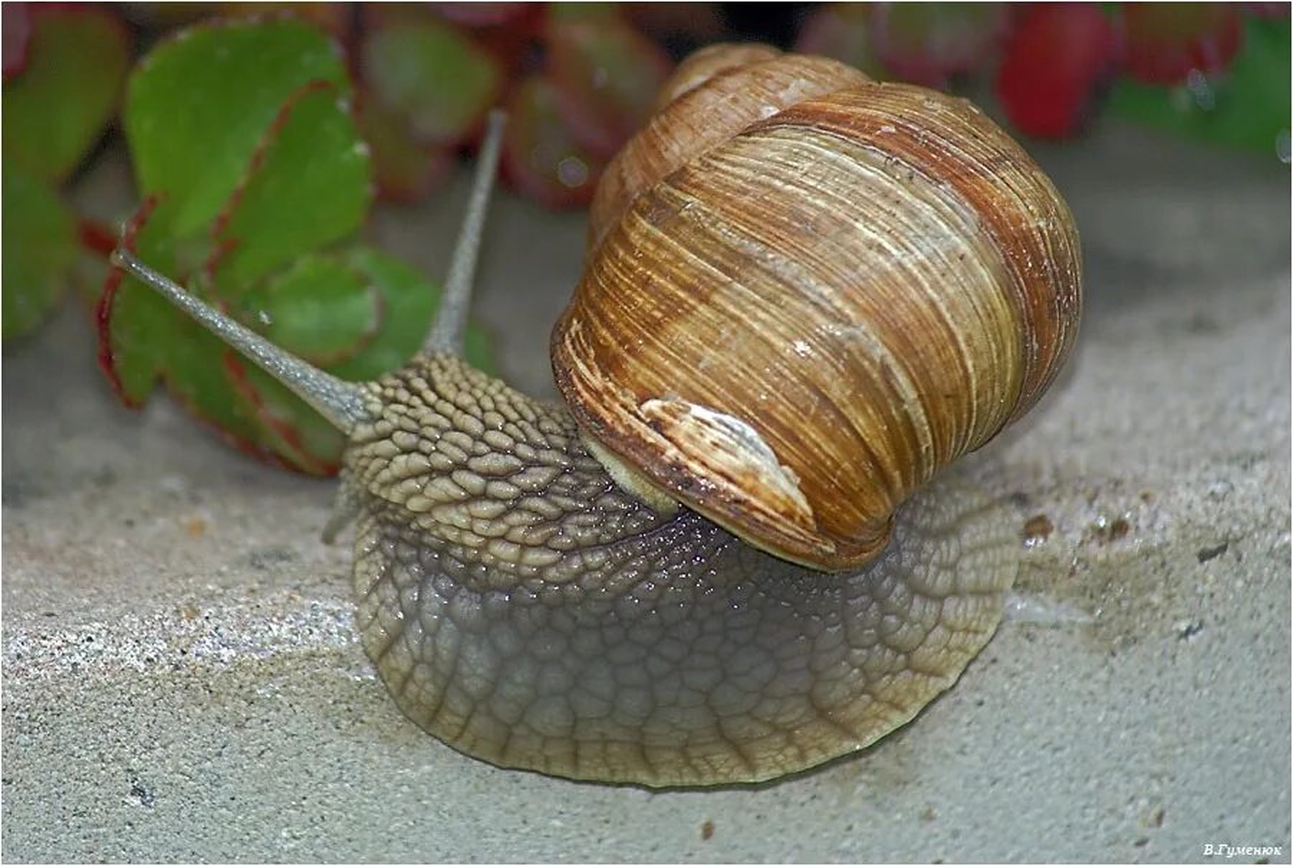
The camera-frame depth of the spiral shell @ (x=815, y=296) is 14 cm.
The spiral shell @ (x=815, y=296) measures 4 cm across.
